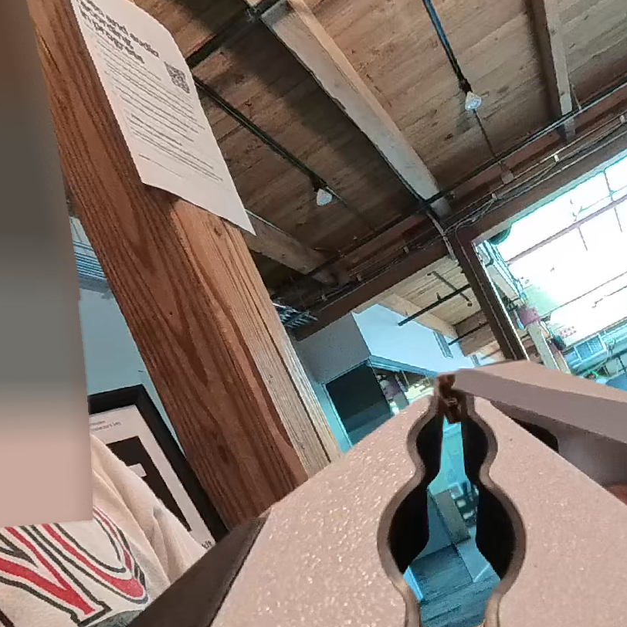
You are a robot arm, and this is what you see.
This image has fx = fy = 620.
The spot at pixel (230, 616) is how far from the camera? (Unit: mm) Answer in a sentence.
Relative to the camera, the spot at pixel (230, 616) sits at a depth of 75mm.

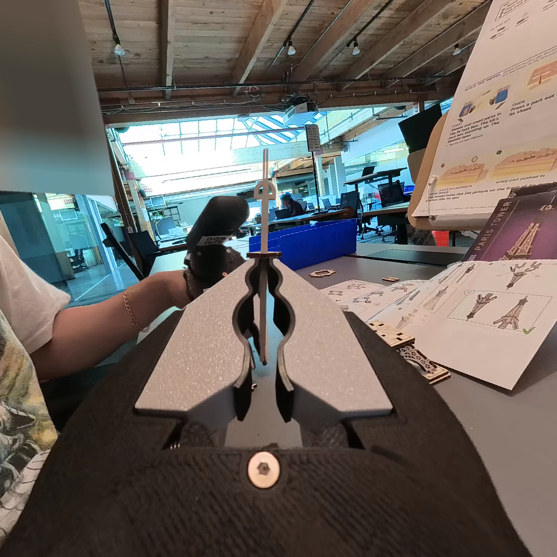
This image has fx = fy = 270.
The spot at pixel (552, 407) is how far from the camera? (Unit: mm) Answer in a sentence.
Relative to the camera, the spot at pixel (552, 407) sits at a depth of 195mm.

